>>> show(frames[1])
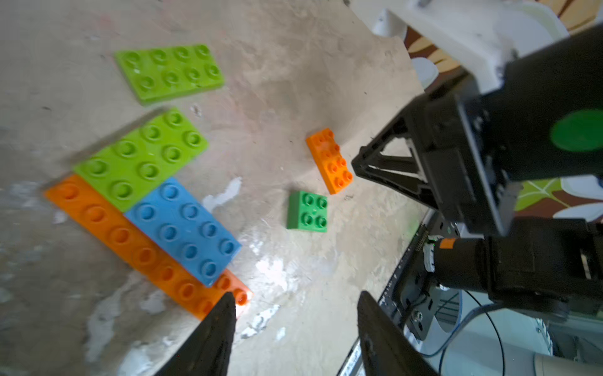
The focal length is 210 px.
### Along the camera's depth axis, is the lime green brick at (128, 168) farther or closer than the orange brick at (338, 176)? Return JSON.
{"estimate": "closer"}

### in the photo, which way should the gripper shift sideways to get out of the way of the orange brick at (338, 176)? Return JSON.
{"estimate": "left"}

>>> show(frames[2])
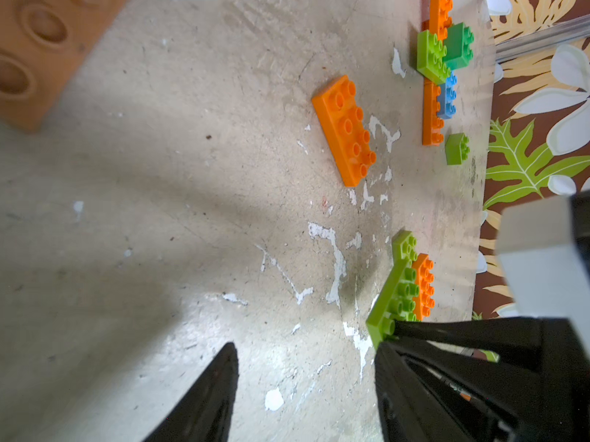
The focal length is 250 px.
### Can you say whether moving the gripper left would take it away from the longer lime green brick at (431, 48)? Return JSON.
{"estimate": true}

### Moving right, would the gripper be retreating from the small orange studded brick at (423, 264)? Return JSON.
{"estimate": false}

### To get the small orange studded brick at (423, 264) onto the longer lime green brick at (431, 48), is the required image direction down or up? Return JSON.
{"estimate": "up"}

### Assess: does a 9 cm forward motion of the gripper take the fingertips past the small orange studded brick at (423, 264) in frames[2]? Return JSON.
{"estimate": false}

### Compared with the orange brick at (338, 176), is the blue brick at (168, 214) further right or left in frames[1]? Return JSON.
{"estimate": "left"}

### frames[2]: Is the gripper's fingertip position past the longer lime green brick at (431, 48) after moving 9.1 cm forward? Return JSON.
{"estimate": false}

